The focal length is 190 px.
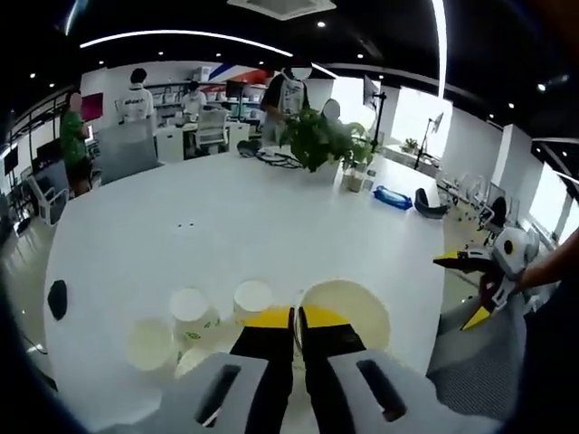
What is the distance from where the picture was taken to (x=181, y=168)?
801mm

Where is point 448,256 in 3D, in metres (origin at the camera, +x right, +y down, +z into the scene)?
(0.299, 0.074, 0.281)

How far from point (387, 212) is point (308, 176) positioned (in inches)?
15.21

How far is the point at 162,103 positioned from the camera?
3.00 metres

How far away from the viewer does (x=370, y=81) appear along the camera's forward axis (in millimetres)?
1588

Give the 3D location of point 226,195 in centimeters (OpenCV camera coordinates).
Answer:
(-22.4, -7.4, 60.4)

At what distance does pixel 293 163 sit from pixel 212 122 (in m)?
2.16

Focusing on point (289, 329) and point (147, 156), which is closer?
point (289, 329)

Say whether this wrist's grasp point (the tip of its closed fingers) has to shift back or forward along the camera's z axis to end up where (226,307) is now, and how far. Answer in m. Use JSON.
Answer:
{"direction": "forward", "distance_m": 0.152}

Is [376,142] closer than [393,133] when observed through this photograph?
Yes

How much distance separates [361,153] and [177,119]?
4.03 meters

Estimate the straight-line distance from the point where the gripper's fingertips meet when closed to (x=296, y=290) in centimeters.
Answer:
22.3

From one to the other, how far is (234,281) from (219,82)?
553.2 centimetres

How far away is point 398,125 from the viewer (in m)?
4.28

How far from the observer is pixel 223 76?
404.8 centimetres

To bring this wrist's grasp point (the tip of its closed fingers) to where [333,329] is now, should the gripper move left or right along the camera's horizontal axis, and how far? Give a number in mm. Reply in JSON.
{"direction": "right", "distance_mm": 21}

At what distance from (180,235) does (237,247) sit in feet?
0.50

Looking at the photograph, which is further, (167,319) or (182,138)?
(182,138)

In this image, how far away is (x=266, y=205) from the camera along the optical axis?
1.912 ft

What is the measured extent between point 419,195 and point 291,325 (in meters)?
0.84

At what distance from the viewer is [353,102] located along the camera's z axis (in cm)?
470.4

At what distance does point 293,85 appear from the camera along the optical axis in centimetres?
131.8

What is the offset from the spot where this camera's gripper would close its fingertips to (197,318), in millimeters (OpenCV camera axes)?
(-105, 61, 48)

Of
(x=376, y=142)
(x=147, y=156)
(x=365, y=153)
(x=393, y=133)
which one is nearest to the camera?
(x=365, y=153)

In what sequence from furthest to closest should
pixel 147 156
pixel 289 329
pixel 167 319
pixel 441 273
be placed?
pixel 147 156 → pixel 441 273 → pixel 167 319 → pixel 289 329

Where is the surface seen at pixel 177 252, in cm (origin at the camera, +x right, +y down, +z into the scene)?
(-25.3, 7.5, 35.7)

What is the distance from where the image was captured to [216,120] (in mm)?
2433
